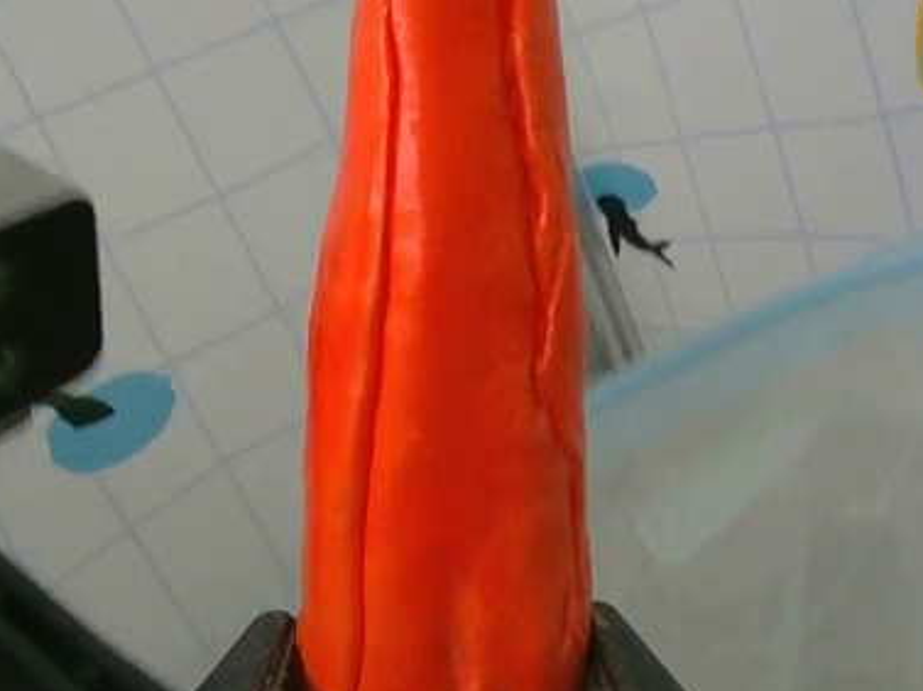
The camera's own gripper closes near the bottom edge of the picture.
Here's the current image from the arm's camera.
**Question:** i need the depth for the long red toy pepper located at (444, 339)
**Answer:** 7.7 cm

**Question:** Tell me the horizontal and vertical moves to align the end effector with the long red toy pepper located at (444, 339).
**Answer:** 0.0 cm to the right, 3.7 cm up

